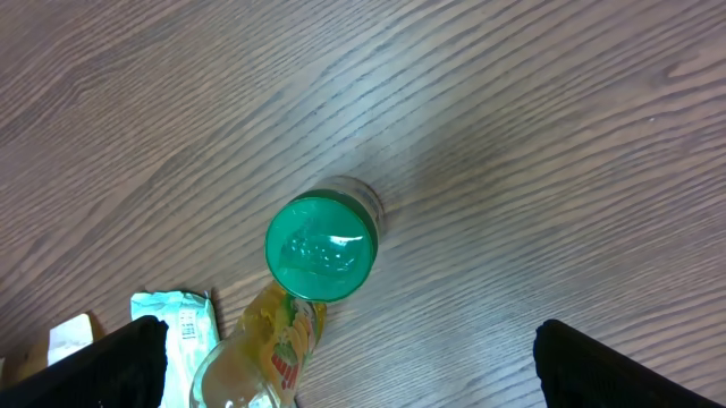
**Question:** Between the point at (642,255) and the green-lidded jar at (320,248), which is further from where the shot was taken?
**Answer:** The point at (642,255)

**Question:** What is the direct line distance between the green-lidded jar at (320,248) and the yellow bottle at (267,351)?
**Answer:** Around 0.075 m

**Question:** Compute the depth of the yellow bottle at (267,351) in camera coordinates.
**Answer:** Around 0.225 m

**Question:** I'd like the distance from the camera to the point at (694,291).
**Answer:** Around 0.272 m

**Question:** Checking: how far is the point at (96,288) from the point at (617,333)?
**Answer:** Around 0.449 m

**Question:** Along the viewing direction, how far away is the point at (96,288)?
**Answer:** Around 0.338 m

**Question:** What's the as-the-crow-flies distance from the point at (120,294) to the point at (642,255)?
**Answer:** Around 0.438 m

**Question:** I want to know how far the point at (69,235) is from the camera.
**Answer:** Around 0.330 m

